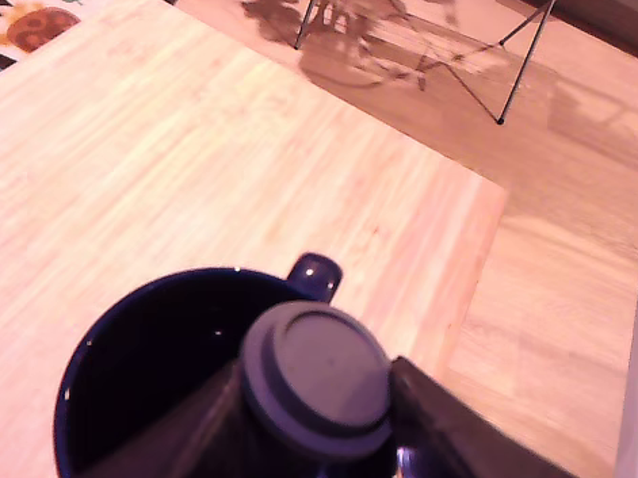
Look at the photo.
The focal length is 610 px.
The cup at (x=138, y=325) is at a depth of 15.9 cm.
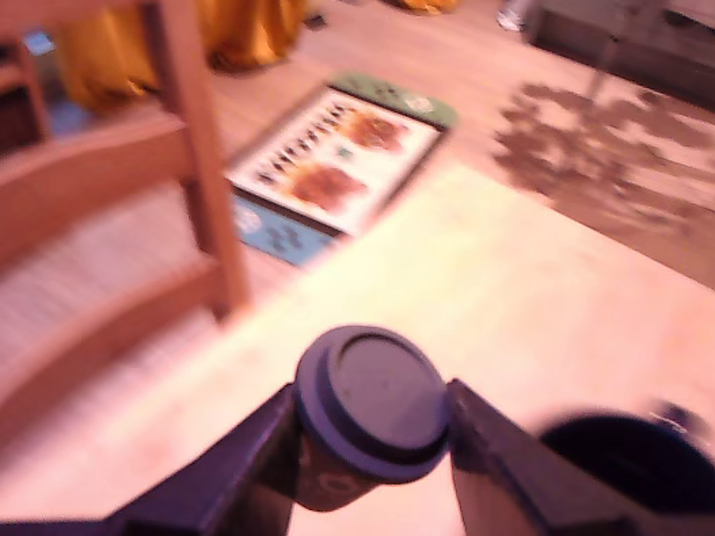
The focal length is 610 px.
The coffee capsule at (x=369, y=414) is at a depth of 11.6 cm.
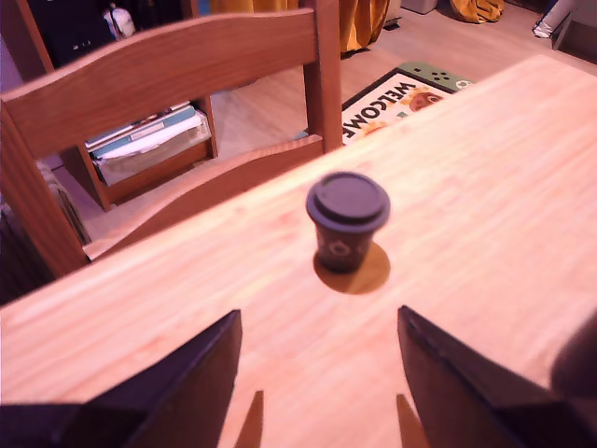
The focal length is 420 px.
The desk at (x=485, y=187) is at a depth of 24.5 cm.
